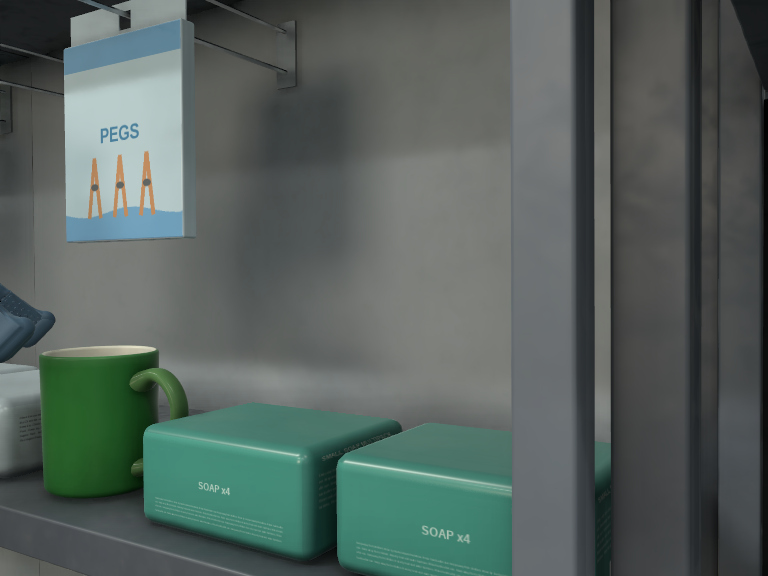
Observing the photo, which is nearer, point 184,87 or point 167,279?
point 184,87

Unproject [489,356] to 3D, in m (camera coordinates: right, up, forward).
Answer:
(0.091, -0.059, 0.629)

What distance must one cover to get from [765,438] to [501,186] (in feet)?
0.913

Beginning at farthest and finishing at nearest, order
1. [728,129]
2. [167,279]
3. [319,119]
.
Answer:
[167,279]
[319,119]
[728,129]

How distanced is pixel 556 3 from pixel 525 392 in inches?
5.31

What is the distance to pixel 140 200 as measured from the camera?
552 millimetres

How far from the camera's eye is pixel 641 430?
0.265 meters

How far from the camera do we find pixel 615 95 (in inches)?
10.54

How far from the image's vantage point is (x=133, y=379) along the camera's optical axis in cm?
49.4

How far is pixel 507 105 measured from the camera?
0.615 metres

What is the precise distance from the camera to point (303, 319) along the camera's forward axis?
28.87 inches

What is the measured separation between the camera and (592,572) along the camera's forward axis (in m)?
0.267

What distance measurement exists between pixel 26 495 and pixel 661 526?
1.380 feet

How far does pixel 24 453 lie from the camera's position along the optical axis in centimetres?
54.0

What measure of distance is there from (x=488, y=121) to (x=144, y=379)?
349mm

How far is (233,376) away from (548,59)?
0.601m

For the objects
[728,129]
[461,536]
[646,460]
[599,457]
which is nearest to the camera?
[646,460]

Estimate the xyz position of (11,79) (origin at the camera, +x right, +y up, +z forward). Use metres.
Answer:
(-0.502, 0.281, 0.984)

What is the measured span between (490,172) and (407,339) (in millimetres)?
168

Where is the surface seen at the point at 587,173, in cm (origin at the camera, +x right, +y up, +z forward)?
(7.2, 4.1, 26.0)

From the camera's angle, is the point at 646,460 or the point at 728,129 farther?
the point at 728,129

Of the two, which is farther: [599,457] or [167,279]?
[167,279]

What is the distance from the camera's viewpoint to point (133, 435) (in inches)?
19.59
